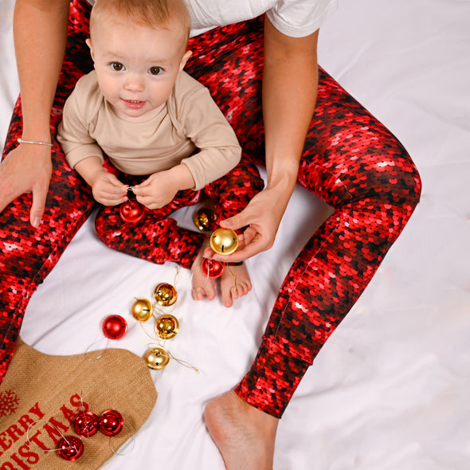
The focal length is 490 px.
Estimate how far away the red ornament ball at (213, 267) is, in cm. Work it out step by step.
Endpoints: (200, 267), (225, 267)
True span ~ 5.3 cm
Span in the image = 225 - 200 = 25 px
Distance = focal length * true span / span in the image = 490 * 5.3 / 25 = 103.9 cm
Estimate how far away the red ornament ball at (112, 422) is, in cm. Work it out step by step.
Endpoints: (111, 409), (111, 436)
True span ~ 5.3 cm
Span in the image = 436 - 409 = 27 px
Distance = focal length * true span / span in the image = 490 * 5.3 / 27 = 96.2 cm
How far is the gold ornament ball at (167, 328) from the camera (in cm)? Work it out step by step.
Endpoints: (166, 314), (166, 339)
True span ~ 5.4 cm
Span in the image = 339 - 314 = 25 px
Distance = focal length * true span / span in the image = 490 * 5.4 / 25 = 105.8 cm
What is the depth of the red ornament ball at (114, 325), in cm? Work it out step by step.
Endpoints: (101, 327), (127, 327)
True span ~ 5.4 cm
Span in the image = 127 - 101 = 26 px
Distance = focal length * true span / span in the image = 490 * 5.4 / 26 = 101.8 cm
